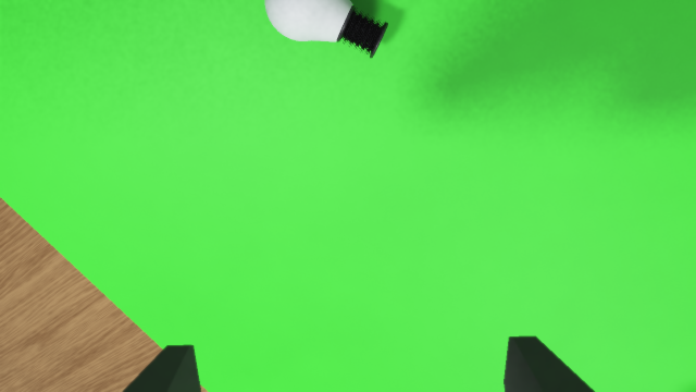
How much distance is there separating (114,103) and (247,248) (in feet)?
0.24

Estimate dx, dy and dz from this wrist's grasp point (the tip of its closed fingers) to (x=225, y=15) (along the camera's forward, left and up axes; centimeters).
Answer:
(8.1, 4.0, 8.8)

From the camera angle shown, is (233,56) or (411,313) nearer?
(233,56)

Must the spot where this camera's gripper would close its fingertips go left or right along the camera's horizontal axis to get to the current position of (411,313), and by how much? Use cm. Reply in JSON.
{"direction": "right", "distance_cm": 2.5}

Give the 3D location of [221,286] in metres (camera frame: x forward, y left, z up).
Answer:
(0.226, 0.052, -0.037)

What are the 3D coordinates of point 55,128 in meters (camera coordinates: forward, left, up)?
(0.201, 0.109, 0.025)

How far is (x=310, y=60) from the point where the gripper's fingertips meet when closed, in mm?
114

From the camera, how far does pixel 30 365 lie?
1.20 meters

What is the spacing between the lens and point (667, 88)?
17.2 centimetres

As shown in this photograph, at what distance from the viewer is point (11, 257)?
3.510 feet

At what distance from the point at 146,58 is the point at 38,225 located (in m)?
0.09

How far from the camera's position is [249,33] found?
0.583ft

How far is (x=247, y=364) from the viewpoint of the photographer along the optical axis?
244mm

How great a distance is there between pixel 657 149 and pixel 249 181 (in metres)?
0.14

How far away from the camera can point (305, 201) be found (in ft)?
0.67

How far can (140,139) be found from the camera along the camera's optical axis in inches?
7.84

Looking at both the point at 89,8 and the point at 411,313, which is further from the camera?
the point at 411,313

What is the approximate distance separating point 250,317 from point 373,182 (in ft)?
0.28

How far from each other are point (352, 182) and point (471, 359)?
0.312ft

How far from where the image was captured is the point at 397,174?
0.640 feet

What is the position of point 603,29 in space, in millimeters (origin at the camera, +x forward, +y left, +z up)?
(166, -78, 51)

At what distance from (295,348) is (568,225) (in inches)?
4.90

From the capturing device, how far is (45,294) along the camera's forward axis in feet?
3.62

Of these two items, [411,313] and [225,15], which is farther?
[411,313]
